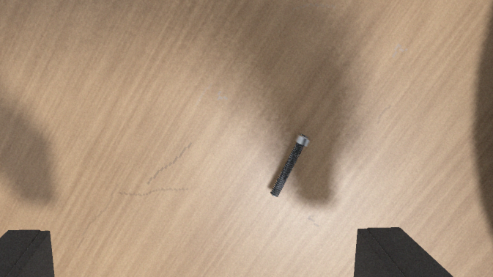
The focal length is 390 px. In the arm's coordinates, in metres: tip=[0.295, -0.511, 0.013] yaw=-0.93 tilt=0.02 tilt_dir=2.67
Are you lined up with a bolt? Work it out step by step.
Bolt: at (290, 163)
Going straight down, the gripper lands at: (204, 211)
Error right in the image ≈ 0.028 m
Error up in the image ≈ 0.019 m
Image right, in the arm's axes = (cos(yaw), sin(yaw)) = (cos(-0.93), sin(-0.93)) = (0.598, -0.802)
Image up, in the arm's axes = (-sin(yaw), cos(yaw)) = (0.802, 0.598)
Move = error right · image right + error up · image up = 0.028 · (0.598, -0.802) + 0.019 · (0.802, 0.598) = (0.032, -0.011) m
Goal = tip + move = (0.295, -0.511) + (0.032, -0.011) = (0.327, -0.522) m
Length of the move = √(0.032² + (-0.011)²) = 0.034 m
Lined up (within 0.02 m)? 0.034 ≥ 0.02, so no
